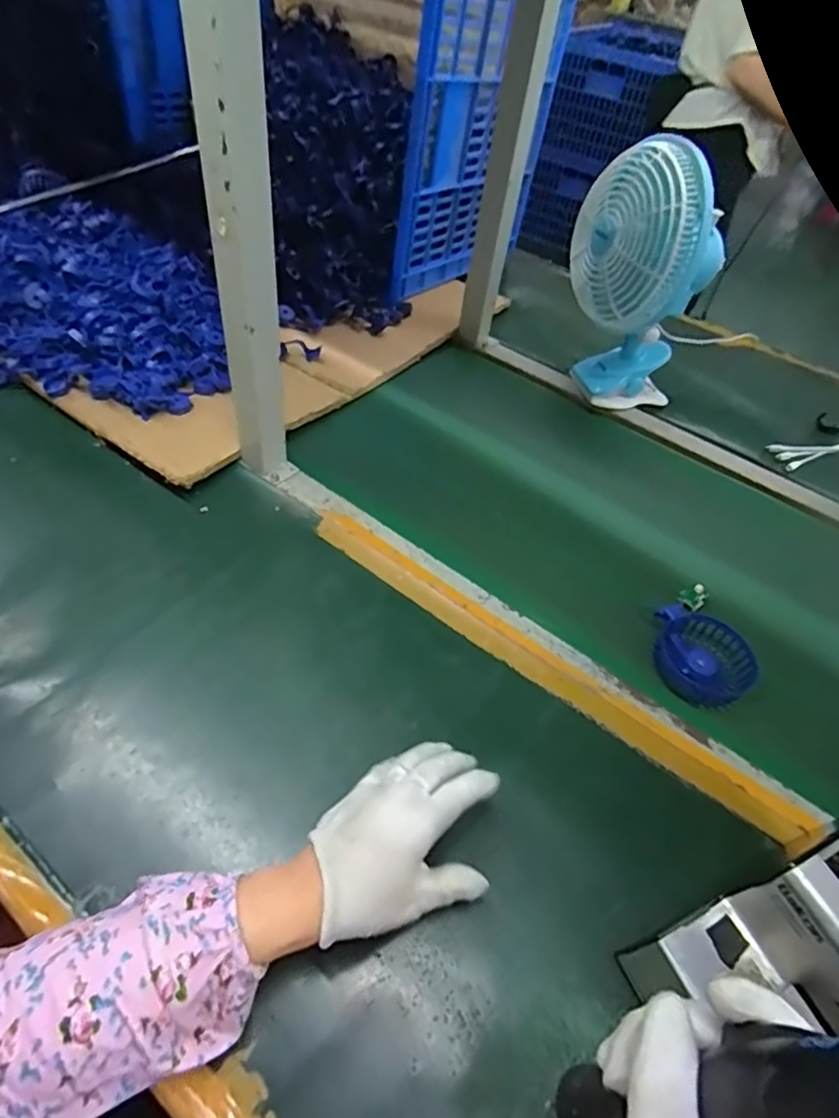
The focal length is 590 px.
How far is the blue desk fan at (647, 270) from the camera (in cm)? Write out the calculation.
Edge pixels: (650, 135), (650, 404)
Actual size ≈ 35.0 cm
Size in pixels = 404 - 135 = 269 px
Distance = focal length · actual size / size in pixels = 590 · 35.0 / 269 = 76.8 cm
